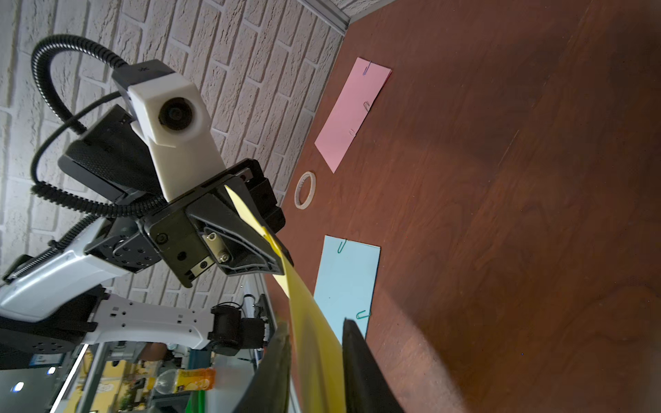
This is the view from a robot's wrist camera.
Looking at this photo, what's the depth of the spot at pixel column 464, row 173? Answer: That's 25.7cm.
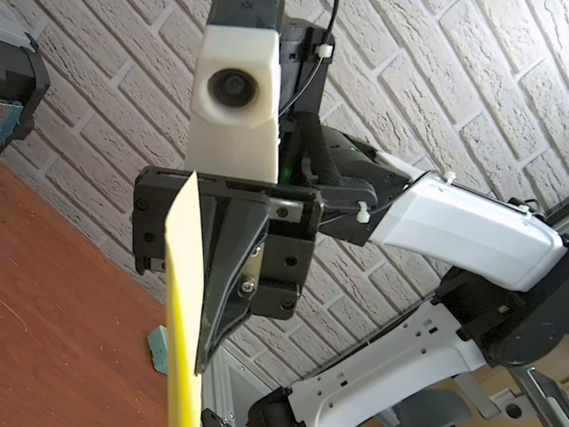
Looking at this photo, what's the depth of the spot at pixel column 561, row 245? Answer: That's 43.6cm.
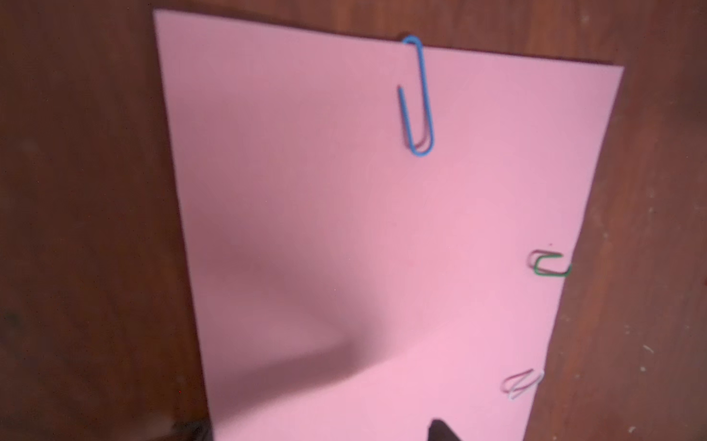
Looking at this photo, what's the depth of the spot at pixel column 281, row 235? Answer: That's 8.5cm.
